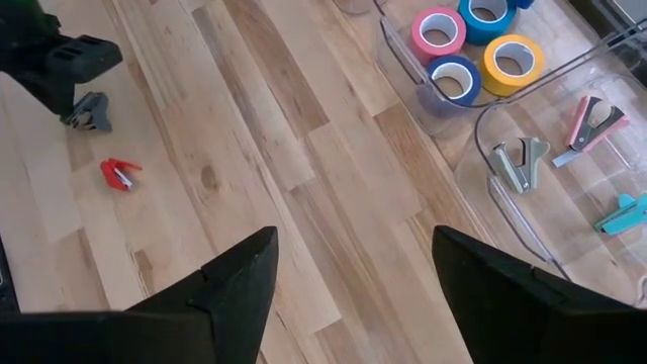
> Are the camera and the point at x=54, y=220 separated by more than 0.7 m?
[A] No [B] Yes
[A] No
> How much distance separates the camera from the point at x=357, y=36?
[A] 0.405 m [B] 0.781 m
[A] 0.405 m
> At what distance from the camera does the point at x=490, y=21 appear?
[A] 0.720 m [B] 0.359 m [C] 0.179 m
[B] 0.359 m
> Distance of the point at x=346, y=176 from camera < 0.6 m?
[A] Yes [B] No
[A] Yes
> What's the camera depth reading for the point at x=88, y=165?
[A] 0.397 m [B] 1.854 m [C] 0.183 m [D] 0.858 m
[A] 0.397 m
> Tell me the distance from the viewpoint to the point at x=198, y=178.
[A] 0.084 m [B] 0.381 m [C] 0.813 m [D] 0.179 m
[B] 0.381 m
